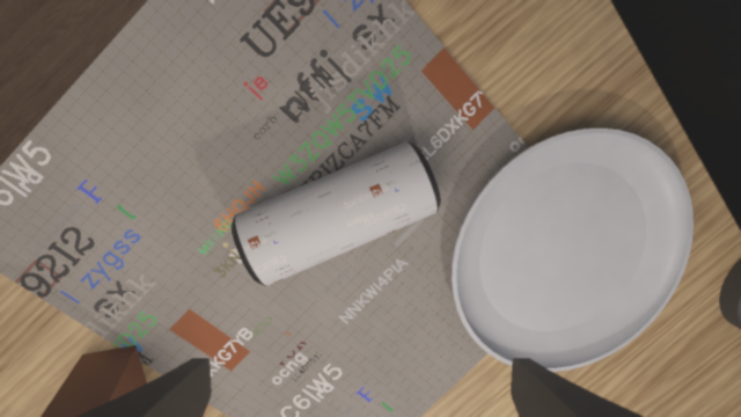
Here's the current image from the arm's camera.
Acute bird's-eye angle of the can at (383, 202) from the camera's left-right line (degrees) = 21
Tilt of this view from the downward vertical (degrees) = 20
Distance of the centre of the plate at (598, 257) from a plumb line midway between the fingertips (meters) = 0.22
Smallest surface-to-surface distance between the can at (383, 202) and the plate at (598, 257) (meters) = 0.03
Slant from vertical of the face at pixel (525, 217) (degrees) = 90
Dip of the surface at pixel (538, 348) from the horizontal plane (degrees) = 23
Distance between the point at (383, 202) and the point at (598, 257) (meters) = 0.22
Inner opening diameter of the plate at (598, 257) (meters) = 0.20
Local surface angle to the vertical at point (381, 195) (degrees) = 72
